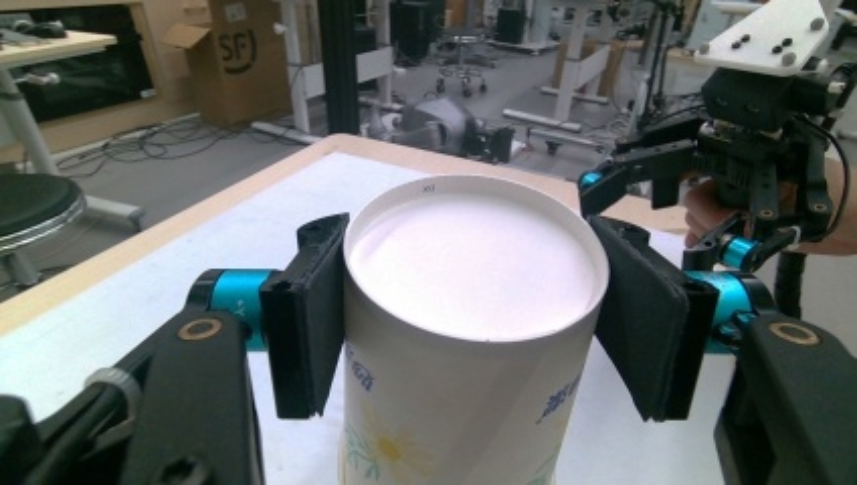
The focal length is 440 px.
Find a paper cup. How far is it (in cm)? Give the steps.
Position in the image: (478, 259)
Edges: (346, 329), (591, 333)
Size in the image = sqrt((591 - 346)^2 + (333 - 329)^2) = 245 px
Physical size: about 4.9 cm
Depth = focal length * physical size / size in the image = 440 * 4.9 / 245 = 8.8 cm
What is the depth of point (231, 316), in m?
0.07
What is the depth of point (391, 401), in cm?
8.8
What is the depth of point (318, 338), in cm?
8.1
